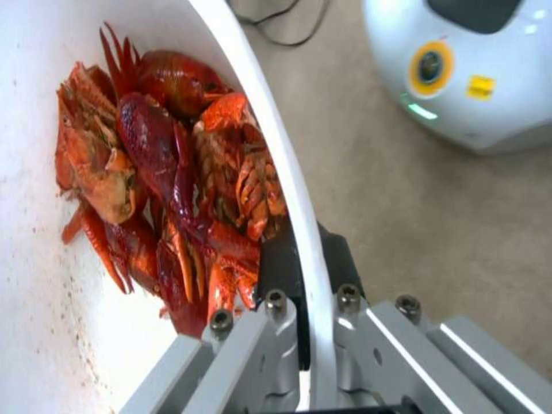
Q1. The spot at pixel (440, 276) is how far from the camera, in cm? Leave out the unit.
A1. 75.5

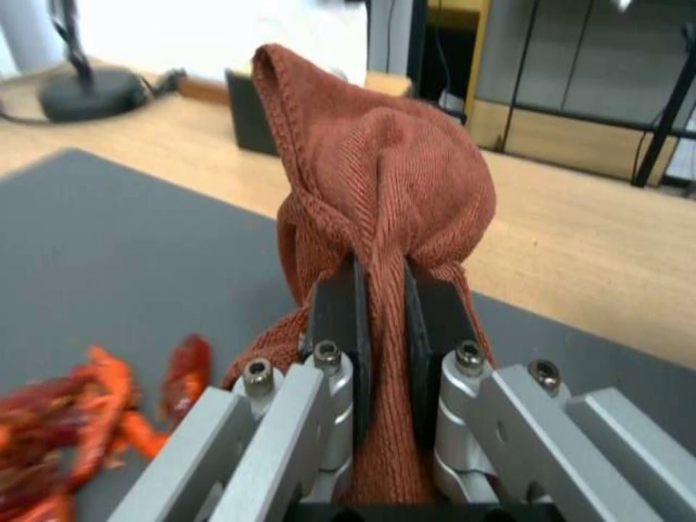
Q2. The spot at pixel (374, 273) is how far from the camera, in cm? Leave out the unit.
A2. 11.5

